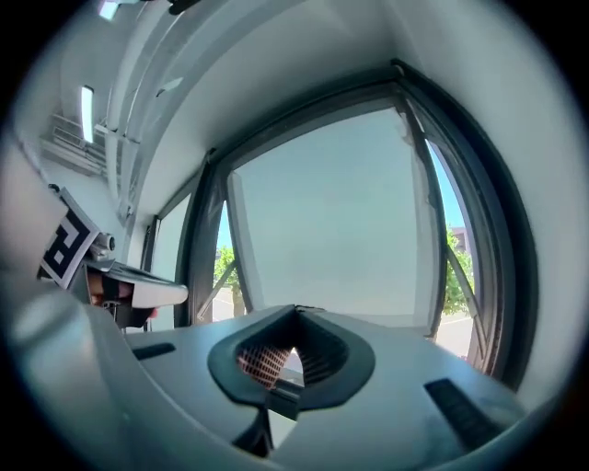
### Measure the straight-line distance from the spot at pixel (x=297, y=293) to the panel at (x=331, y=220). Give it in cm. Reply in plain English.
It's about 32.3cm.

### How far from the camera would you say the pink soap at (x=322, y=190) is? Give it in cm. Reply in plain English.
There isn't a pink soap in this view.

